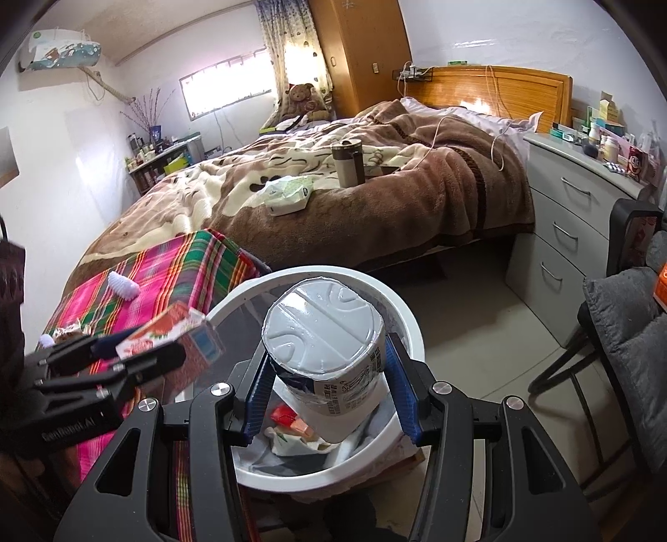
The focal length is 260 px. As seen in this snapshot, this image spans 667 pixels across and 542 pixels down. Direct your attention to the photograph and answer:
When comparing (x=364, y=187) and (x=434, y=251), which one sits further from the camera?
(x=434, y=251)

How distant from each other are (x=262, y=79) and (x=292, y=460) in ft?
9.386

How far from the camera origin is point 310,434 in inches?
9.75

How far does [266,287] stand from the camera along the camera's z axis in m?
0.306

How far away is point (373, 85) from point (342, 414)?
2.113 m

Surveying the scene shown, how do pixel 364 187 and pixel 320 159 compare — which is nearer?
pixel 364 187

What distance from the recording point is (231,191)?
2.460 feet

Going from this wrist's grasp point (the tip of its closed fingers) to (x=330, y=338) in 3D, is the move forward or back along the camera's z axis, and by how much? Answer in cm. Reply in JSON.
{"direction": "back", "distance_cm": 3.8}

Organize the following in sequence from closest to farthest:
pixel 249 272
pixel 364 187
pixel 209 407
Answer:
pixel 209 407 < pixel 249 272 < pixel 364 187

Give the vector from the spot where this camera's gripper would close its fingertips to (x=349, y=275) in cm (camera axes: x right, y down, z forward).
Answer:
(2.3, -3.9, 14.8)

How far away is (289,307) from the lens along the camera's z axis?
0.103 metres

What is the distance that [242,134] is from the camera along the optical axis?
2261 mm

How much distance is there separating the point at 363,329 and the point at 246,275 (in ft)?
1.539

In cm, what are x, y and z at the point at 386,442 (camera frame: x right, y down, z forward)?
(4.0, 11.0, 14.3)

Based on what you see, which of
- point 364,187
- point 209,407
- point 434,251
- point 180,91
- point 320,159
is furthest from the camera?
point 180,91

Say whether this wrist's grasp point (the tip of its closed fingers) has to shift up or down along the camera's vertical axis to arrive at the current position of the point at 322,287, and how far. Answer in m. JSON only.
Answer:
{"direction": "up", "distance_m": 0.032}

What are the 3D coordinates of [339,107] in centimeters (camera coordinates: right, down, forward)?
(12.2, -162.2, 207.7)

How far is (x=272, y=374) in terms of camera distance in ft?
0.328

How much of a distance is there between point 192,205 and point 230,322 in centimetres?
64.7

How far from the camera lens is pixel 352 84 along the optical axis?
1523 mm

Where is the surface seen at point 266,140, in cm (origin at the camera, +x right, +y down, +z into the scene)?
(-39.2, -88.7, 146.8)

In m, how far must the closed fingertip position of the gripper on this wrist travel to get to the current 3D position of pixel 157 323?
0.126

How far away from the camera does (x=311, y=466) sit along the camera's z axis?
22.5cm

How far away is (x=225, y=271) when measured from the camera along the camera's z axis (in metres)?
0.467

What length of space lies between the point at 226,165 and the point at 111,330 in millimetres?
1098

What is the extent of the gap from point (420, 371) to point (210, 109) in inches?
113.81

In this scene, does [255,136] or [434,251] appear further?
[255,136]
